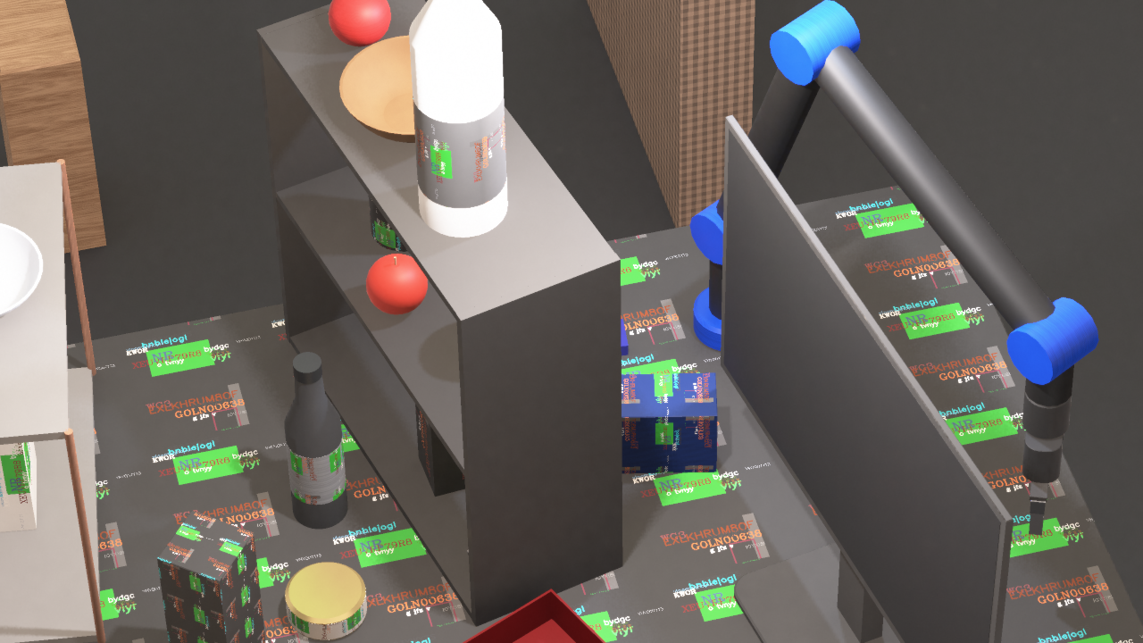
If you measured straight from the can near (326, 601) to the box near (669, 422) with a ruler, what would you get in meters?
0.42 m
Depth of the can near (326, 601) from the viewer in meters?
4.12 m
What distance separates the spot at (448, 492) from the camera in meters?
4.25 m
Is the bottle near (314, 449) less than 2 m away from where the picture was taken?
no
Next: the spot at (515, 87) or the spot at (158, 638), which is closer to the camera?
the spot at (158, 638)
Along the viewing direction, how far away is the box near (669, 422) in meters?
4.22 m
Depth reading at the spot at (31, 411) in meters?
3.91 m
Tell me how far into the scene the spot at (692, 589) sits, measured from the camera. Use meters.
4.17 m
